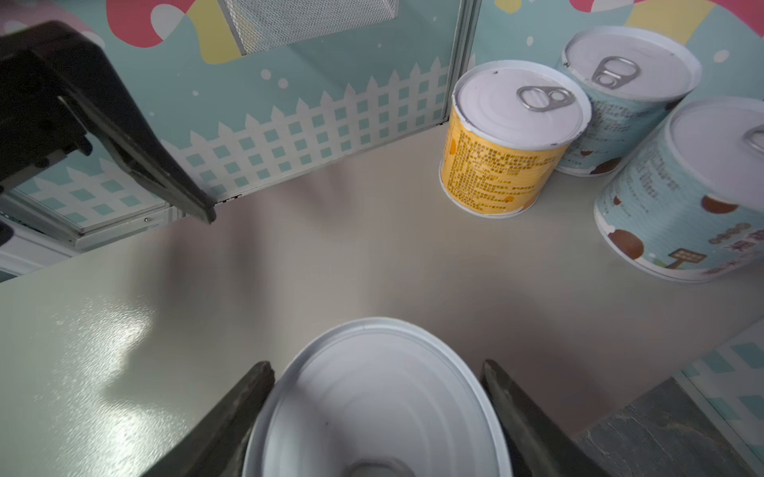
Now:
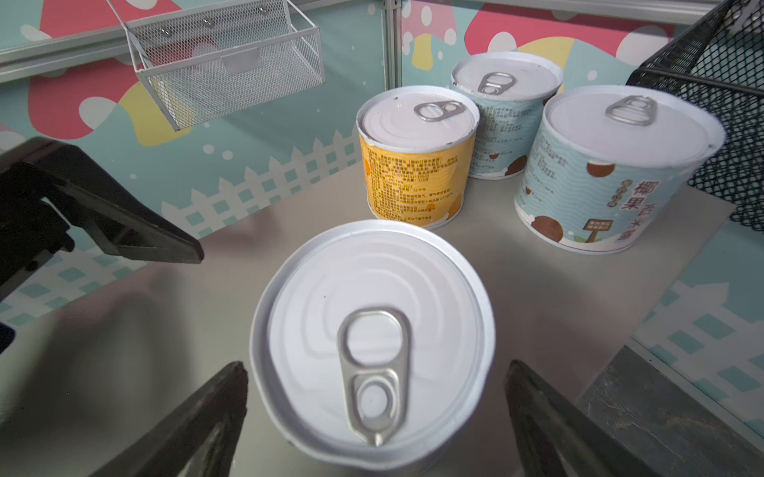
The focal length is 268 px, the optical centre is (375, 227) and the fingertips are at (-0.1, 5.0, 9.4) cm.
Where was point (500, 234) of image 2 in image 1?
[572, 238]
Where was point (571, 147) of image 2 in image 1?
[691, 174]
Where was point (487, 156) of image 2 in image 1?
[578, 151]
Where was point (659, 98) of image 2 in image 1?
out of view
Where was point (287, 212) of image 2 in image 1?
[357, 172]
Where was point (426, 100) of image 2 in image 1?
[531, 82]
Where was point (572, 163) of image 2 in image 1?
[685, 191]
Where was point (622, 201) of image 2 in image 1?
[727, 241]
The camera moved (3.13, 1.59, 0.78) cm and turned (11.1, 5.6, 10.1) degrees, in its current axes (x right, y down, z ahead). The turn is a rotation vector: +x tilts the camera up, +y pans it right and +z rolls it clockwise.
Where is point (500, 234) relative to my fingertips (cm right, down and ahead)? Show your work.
Same point in image 1: (572, 238)
Lens distortion: small
With the camera's turn undone = (572, 238) rotated by (-11.1, -5.6, -10.1) degrees = (540, 257)
Shift in x = 540 - 500 = 40 px
Pixels from centre = 540 - 375 = 165 px
Depth = (focal length * move right - pixels from centre * move ahead) / shift = (268 * 3.13 - 165 * 0.78) / 40 = (838.84 - 128.7) / 40 = 710.14 / 40 = 17.8 cm
Right of the camera = (x - centre x) * depth / focal length = (500 - 375) * 17.8 / 268 = 8.3 cm
Down from the camera = (y - centre y) * depth / focal length = (234 - 227) * 17.8 / 268 = 0.5 cm
Offset = (right, down, depth) - fingertips = (8.3, 0.5, 17.8) - (-0.1, 5.0, 9.4) = (8.4, -4.5, 8.4) cm
Would closing now pinch that exact spot? no
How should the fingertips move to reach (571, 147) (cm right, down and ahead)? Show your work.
Same point in image 1: (691, 174)
Lens distortion: small
With the camera's turn undone = (691, 174) rotated by (-11.1, -5.6, -10.1) degrees = (618, 184)
Shift in x = 618 - 571 = 47 px
Pixels from centre = 618 - 375 = 243 px
Depth = (focal length * move right - pixels from centre * move ahead) / shift = (268 * 3.13 - 243 * 0.78) / 47 = (838.84 - 189.54) / 47 = 649.3 / 47 = 13.8 cm
Right of the camera ~ 10.1 cm
Down from the camera ~ -3.9 cm
Offset = (right, down, depth) - fingertips = (10.1, -3.9, 13.8) - (-0.1, 5.0, 9.4) = (10.2, -8.9, 4.4) cm
Would closing now pinch that exact spot? no
